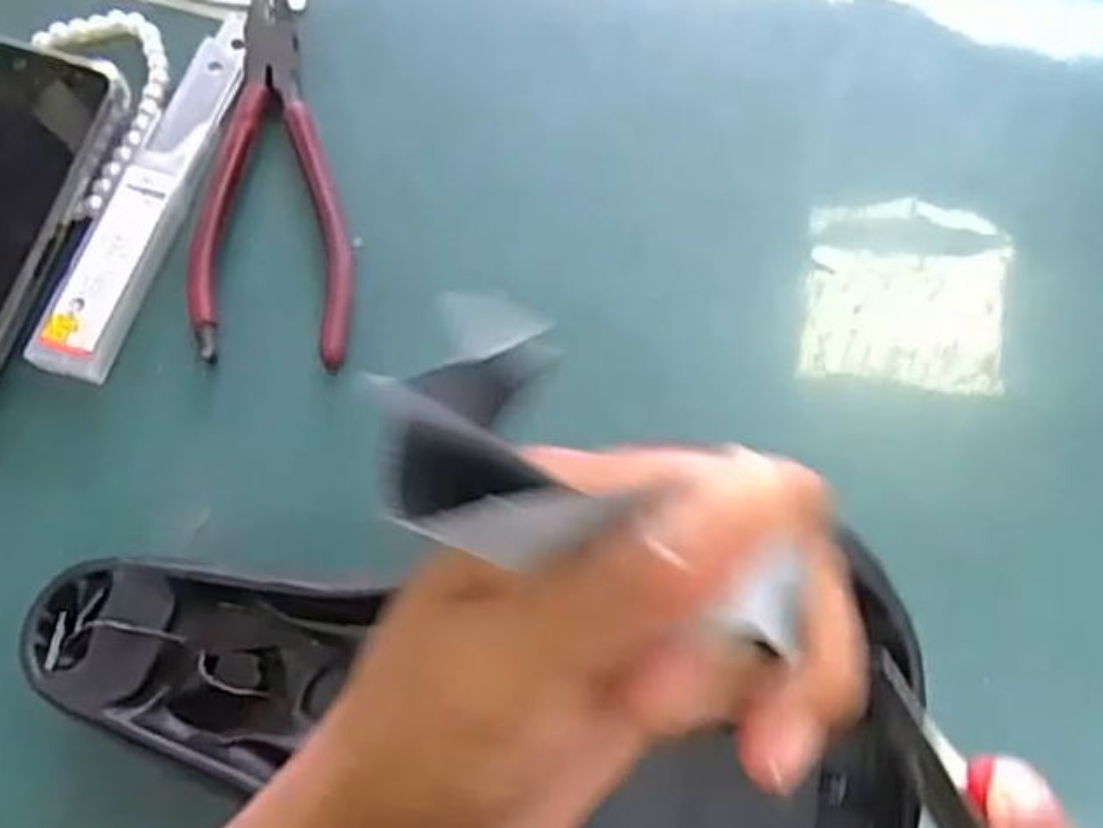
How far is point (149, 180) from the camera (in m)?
0.36
